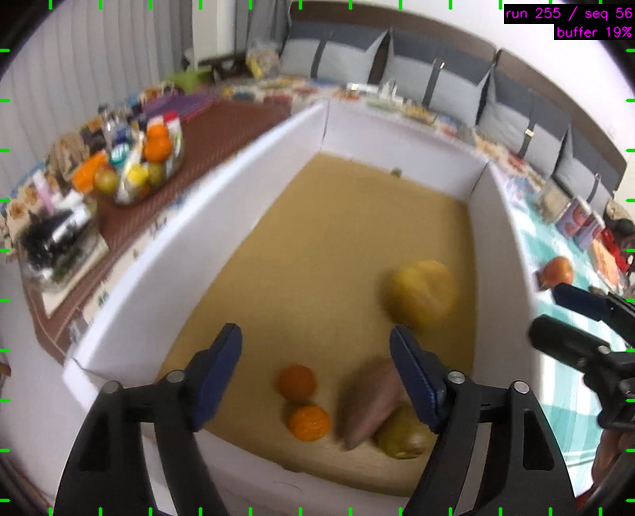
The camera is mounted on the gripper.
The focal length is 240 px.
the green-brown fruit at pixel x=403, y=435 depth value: 0.140 metres
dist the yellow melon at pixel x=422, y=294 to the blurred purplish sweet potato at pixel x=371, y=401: 0.103 metres
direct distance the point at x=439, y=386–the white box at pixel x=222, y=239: 0.221 metres
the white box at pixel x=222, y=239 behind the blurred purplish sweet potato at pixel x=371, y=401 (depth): 0.070 metres
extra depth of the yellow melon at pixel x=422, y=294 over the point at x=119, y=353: 0.078 metres
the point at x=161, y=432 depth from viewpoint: 0.044 metres
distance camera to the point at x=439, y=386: 0.069 metres
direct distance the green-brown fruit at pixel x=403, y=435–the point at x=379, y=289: 0.152 metres
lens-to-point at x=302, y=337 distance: 0.217 metres
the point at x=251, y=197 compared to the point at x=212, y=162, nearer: the point at x=251, y=197
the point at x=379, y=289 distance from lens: 0.256 metres
